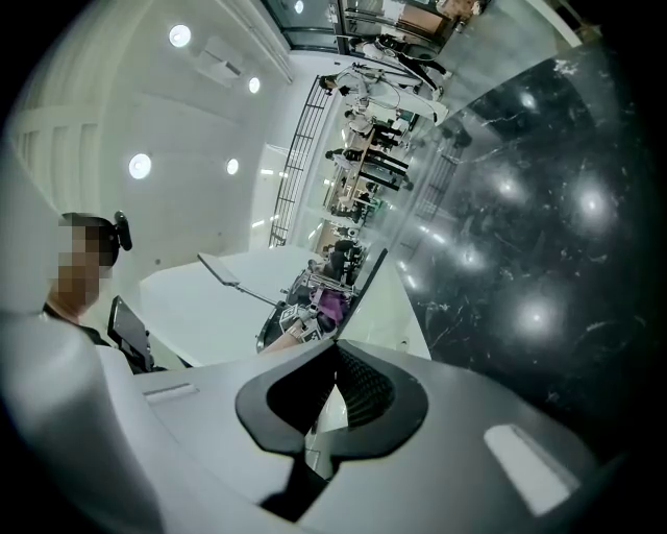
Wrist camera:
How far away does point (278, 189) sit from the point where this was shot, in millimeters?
5399
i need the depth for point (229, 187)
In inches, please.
171.6
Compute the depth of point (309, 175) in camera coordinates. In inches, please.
199.6
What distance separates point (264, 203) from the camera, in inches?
218.6
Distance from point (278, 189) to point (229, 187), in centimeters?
175.1
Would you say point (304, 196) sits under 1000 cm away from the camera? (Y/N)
Y
